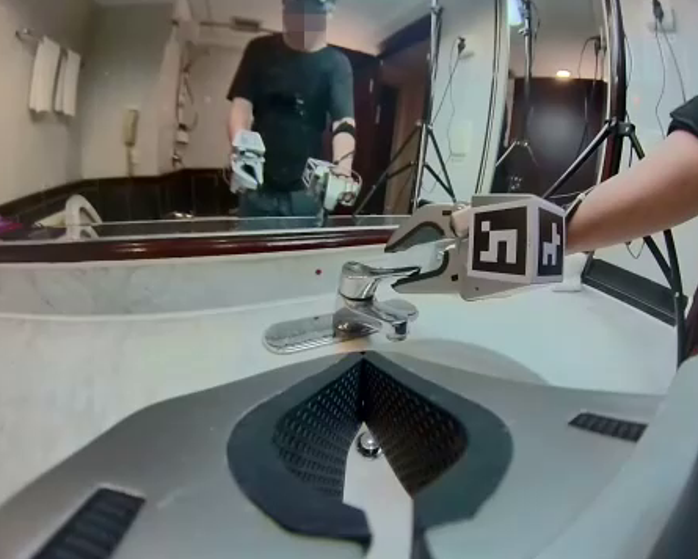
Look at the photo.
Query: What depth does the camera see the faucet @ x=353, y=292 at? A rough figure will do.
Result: The depth is 0.34 metres.
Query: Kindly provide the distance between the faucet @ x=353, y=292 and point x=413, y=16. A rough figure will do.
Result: ~2.05 metres
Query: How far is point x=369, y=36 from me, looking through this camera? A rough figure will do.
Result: The camera is 1.33 metres from point x=369, y=36.
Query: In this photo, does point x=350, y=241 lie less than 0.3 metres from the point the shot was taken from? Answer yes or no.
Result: No.
